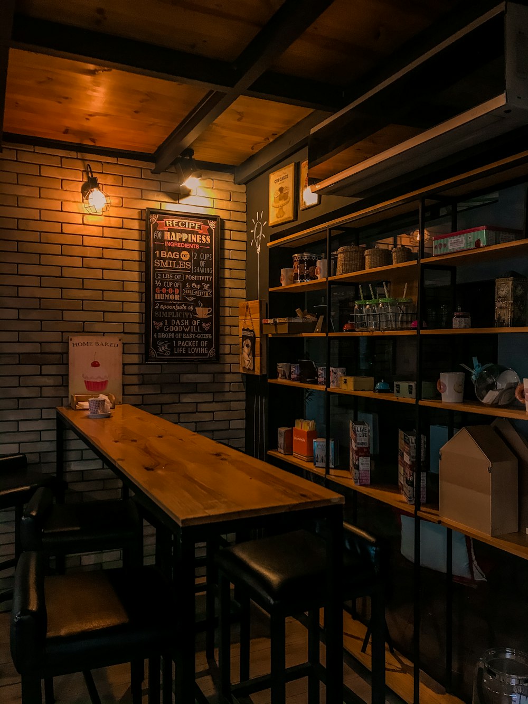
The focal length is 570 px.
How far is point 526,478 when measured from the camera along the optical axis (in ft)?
7.34

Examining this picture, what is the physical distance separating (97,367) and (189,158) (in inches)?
63.1

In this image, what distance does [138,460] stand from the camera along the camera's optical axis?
81.7 inches

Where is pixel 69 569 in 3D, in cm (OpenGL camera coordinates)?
(-130, -146, -381)

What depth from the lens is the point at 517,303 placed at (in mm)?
2203

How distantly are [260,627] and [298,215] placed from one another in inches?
98.4

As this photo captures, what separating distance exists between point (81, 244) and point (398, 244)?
2.19m

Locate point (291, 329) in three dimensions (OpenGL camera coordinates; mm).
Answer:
(172, 143, -3580)

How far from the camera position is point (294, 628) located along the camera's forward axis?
3242 mm

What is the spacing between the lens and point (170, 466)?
2008mm

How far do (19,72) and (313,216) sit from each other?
175 cm

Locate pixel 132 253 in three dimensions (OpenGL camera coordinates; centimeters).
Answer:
(-96, 72, -414)

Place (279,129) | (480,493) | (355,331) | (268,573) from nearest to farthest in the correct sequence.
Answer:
(268,573)
(480,493)
(355,331)
(279,129)

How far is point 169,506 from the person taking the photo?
4.90 feet

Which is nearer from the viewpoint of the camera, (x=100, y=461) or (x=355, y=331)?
(x=355, y=331)

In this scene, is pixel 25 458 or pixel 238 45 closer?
pixel 238 45

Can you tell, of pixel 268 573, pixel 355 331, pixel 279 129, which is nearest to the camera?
pixel 268 573

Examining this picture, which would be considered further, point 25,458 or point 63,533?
point 25,458

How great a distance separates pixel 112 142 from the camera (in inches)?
152

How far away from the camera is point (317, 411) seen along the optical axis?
3906 mm

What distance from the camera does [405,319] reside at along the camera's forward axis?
110 inches

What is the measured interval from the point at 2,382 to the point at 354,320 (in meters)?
2.34

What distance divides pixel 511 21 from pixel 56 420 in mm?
3301
